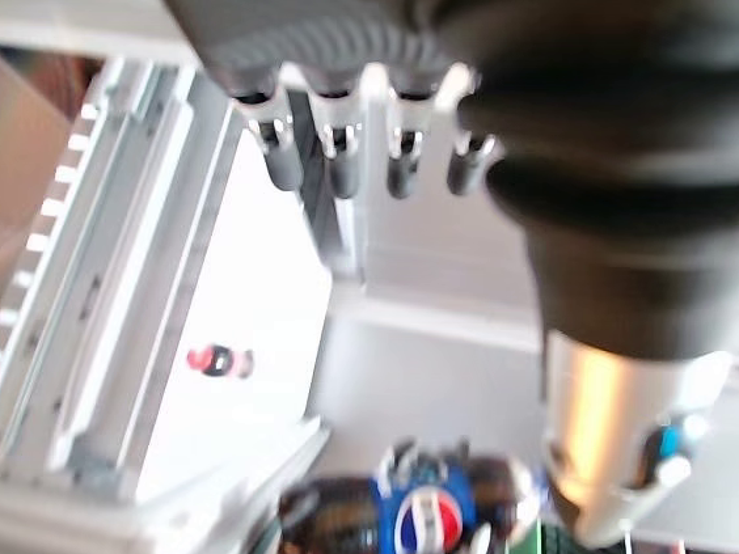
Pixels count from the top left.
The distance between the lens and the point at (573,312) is 7.8 cm.
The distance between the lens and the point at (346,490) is 31.8 cm.
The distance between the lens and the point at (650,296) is 6.5 cm.
